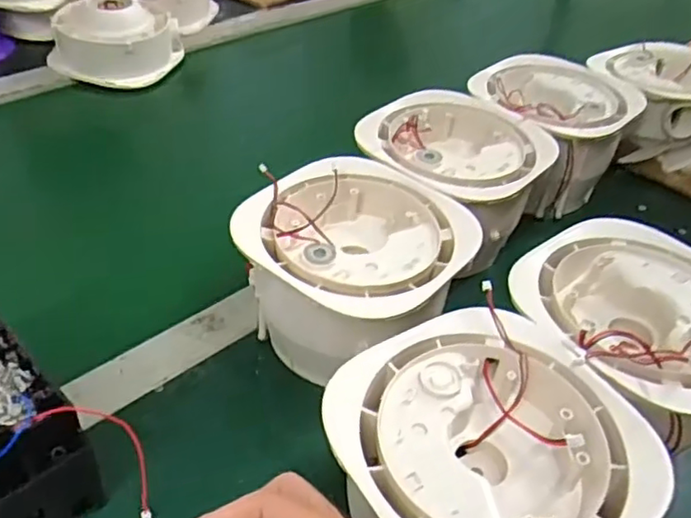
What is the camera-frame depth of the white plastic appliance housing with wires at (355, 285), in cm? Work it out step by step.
Opposite edges: (258, 338), (467, 209)
Actual size across the line of sight ≈ 16.8 cm
Apparent size = √((467 - 258)² + (338 - 209)²) = 246 px
Focal length ≈ 640 px
Depth = focal length · actual size / apparent size = 640 · 16.8 / 246 = 43.7 cm
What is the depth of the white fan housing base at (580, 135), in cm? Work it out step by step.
Opposite edges: (507, 57), (578, 209)
Actual size across the line of sight ≈ 16.2 cm
Apparent size = √((578 - 507)² + (209 - 57)²) = 168 px
Depth = focal length · actual size / apparent size = 640 · 16.2 / 168 = 61.7 cm
